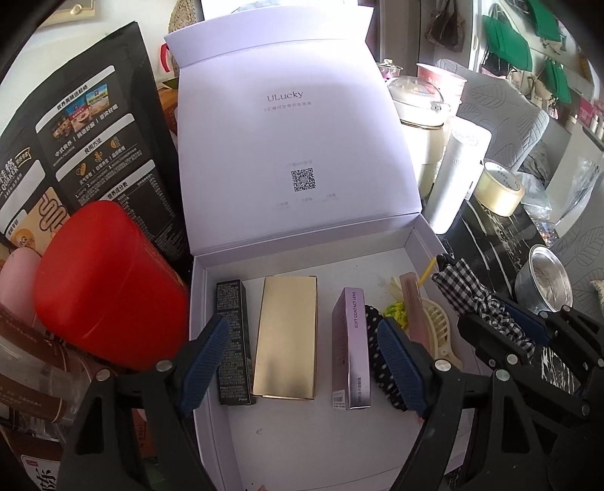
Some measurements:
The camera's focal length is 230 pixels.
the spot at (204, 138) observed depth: 18 cm
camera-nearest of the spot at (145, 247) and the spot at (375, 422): the spot at (145, 247)
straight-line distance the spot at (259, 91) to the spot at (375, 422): 32 cm
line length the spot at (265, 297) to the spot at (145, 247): 10 cm
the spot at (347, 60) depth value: 18 cm
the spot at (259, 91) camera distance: 18 cm
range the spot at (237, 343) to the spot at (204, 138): 19 cm
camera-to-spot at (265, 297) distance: 18 cm
